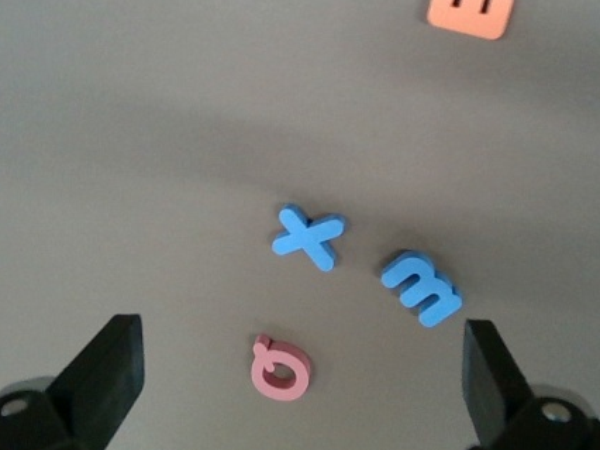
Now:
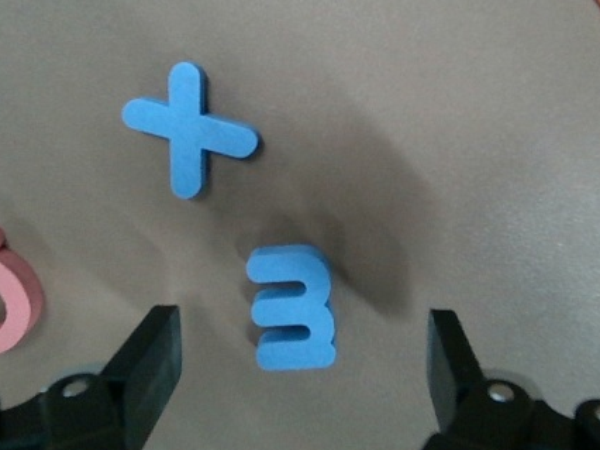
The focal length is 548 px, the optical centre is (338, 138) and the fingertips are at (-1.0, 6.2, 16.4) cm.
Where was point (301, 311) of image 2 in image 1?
[425, 287]
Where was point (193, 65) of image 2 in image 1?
[287, 208]
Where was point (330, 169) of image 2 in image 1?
[387, 209]
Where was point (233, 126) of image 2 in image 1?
[325, 223]
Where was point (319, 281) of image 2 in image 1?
[423, 267]
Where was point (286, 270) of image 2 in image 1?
[403, 272]
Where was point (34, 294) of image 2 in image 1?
[302, 357]
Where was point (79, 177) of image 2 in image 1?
[279, 290]
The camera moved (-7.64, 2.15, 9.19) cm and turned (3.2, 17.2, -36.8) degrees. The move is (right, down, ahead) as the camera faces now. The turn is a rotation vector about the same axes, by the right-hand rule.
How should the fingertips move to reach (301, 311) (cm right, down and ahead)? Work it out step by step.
Same point in image 1: (425, 287)
Lens distortion: small
Without the rotation = (425, 287) rotated by (-3.2, -17.2, 36.8) degrees = (149, 293)
Disparity in x = 149 - 301 = -152 px
Pixels from centre = 149 - 338 = -189 px
Depth = (focal length · move right - pixels from centre · move ahead) / disparity = (548 · (-7.64) - (-189) · 9.19) / (-152) = (-4186.72 - (-1736.91)) / (-152) = -2449.81 / (-152) = 16.1 cm
Right of the camera = (x - centre x) · depth / focal length = (301 - 338) · 16.1 / 548 = -1.1 cm
Down from the camera = (y - centre y) · depth / focal length = (311 - 138) · 16.1 / 548 = 5.1 cm
From the fingertips = (right, down, depth) - fingertips = (-1.1, 5.1, 16.1) - (-1.0, 6.2, 16.4) = (-0.1, -1.1, -0.3) cm
If I closed now, would that point be between the fingertips? maybe
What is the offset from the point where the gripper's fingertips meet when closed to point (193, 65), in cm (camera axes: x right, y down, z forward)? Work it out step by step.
Same point in image 1: (287, 208)
Lens distortion: small
Without the rotation = (287, 208) rotated by (-3.2, -17.2, 36.8) degrees = (75, 141)
Disparity in x = 75 - 193 = -118 px
Pixels from centre = 75 - 338 = -263 px
Depth = (focal length · move right - pixels from centre · move ahead) / disparity = (548 · (-7.64) - (-263) · 9.19) / (-118) = (-4186.72 - (-2416.97)) / (-118) = -1769.75 / (-118) = 15.0 cm
Right of the camera = (x - centre x) · depth / focal length = (193 - 338) · 15.0 / 548 = -4.0 cm
Down from the camera = (y - centre y) · depth / focal length = (65 - 138) · 15.0 / 548 = -2.0 cm
From the fingertips = (right, down, depth) - fingertips = (-4.0, -2.0, 15.0) - (-1.0, 6.2, 16.4) = (-3.0, -8.2, -1.4) cm
If I closed now, would that point be between the fingertips? no
